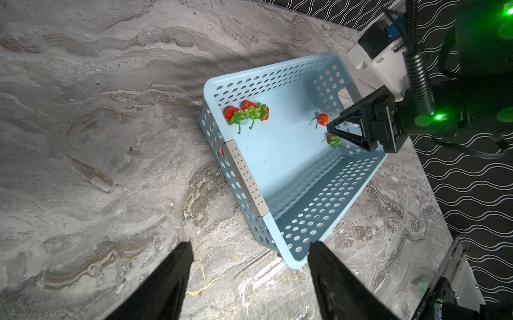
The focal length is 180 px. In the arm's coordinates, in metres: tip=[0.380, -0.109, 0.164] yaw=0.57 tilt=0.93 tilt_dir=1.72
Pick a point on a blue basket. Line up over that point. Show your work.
Blue basket: at (310, 179)
Where the gripper would land: (194, 235)
Offset right in the picture: about 0.206 m
Offset up in the picture: about 0.084 m
Picture right, in the arm's axes = (cos(yaw), sin(yaw)) = (cos(0.57), sin(0.57)) = (0.842, 0.540)
Picture up, in the arm's axes = (-sin(yaw), cos(yaw)) = (-0.540, 0.842)
Move = offset right * picture right + offset up * picture up = 0.206 * (0.842, 0.540) + 0.084 * (-0.540, 0.842) = (0.128, 0.182) m
New position = tip + move = (0.380, -0.109) + (0.128, 0.182) = (0.508, 0.073) m
Length of the move = sqrt(0.128^2 + 0.182^2) = 0.223 m
Already lined up (within 0.02 m)? 0.223 >= 0.02, so no
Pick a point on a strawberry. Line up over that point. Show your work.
Strawberry: at (234, 115)
Where the gripper would land: (194, 235)
Offset right in the picture: about 0.036 m
Offset up in the picture: about 0.155 m
Picture right, in the arm's axes = (cos(yaw), sin(yaw)) = (cos(0.57), sin(0.57)) = (0.842, 0.540)
Picture up, in the arm's axes = (-sin(yaw), cos(yaw)) = (-0.540, 0.842)
Move = offset right * picture right + offset up * picture up = 0.036 * (0.842, 0.540) + 0.155 * (-0.540, 0.842) = (-0.053, 0.150) m
New position = tip + move = (0.380, -0.109) + (-0.053, 0.150) = (0.327, 0.041) m
Length of the move = sqrt((-0.053)^2 + 0.150^2) = 0.159 m
Already lined up (within 0.02 m)? 0.159 >= 0.02, so no
